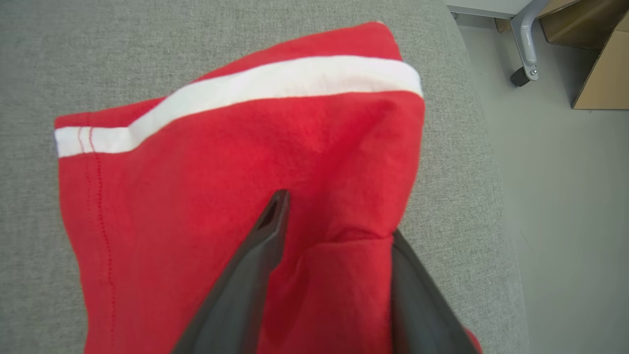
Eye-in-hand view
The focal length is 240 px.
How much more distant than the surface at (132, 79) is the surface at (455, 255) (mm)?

20 millimeters

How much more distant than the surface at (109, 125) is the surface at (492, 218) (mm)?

32 millimeters

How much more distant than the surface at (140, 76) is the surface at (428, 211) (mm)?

22 millimeters

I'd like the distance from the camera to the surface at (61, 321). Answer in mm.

101 millimeters

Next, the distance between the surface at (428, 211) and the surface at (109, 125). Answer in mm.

179 millimeters

